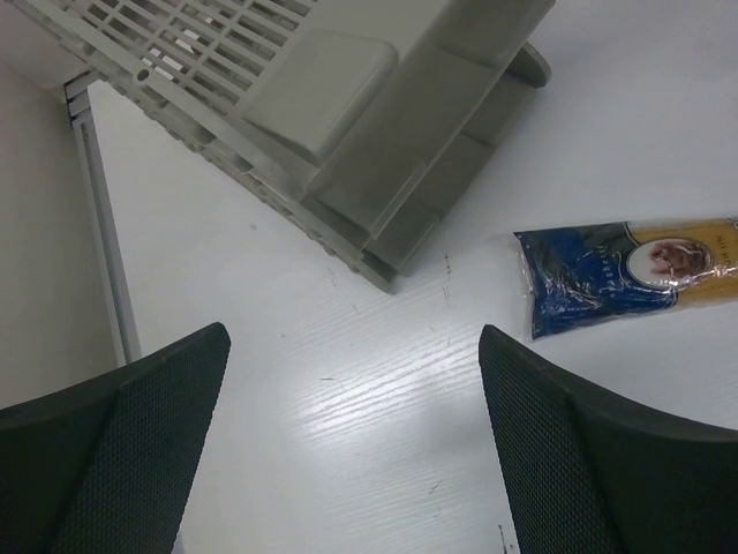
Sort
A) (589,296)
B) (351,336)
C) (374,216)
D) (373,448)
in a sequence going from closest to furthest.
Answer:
1. (374,216)
2. (589,296)
3. (373,448)
4. (351,336)

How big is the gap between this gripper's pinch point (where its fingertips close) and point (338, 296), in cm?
26.9

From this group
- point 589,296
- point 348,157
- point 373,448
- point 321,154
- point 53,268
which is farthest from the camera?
point 53,268

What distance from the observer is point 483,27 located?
0.308 meters

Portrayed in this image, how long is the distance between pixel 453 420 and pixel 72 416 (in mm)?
331

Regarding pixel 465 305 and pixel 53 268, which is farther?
pixel 53 268

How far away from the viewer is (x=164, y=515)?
0.343ft

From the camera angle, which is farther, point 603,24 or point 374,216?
point 603,24

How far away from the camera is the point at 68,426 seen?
72mm

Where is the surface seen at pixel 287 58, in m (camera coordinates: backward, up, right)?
(-0.224, 0.111, -0.040)

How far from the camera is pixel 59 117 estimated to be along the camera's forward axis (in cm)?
56.7

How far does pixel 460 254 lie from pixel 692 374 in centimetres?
19.7

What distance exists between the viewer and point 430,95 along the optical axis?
31.0 cm

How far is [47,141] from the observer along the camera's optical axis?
0.532 meters

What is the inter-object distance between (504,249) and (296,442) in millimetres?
246

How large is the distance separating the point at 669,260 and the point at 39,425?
1.221 ft

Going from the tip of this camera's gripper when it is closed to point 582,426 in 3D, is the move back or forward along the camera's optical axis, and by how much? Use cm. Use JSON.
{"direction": "back", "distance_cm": 7.4}

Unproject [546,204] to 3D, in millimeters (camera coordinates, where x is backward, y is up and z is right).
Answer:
(-389, 66, 153)

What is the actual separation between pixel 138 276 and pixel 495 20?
1.342ft

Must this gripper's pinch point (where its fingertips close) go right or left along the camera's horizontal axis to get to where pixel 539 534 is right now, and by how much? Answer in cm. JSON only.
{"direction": "right", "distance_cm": 4.2}

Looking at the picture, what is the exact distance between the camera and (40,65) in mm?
541

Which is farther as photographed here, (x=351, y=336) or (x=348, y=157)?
(x=351, y=336)

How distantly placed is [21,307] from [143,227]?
136 mm

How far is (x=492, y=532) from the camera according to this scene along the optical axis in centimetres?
34.3

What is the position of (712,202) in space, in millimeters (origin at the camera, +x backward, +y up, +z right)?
(-358, 63, 274)

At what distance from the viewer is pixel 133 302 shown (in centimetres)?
47.1

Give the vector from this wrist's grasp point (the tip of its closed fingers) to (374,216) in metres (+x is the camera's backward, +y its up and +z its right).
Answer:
(-0.142, 0.058, 0.009)
